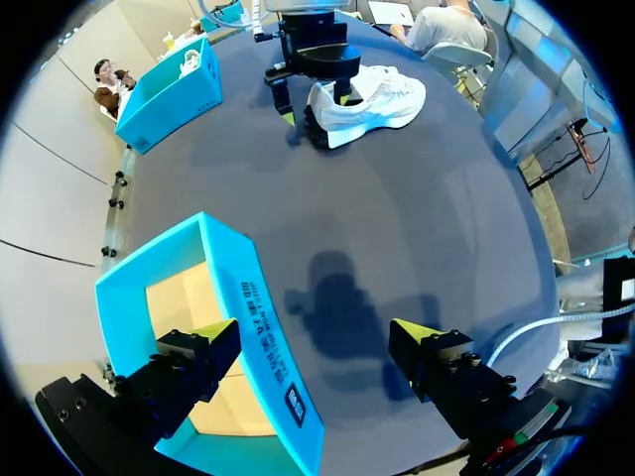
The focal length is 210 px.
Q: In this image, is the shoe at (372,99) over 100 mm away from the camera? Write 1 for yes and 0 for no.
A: 1
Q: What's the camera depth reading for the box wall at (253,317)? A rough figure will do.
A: 231 mm.
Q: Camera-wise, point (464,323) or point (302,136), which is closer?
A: Point (464,323).
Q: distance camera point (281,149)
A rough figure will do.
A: 375 mm.
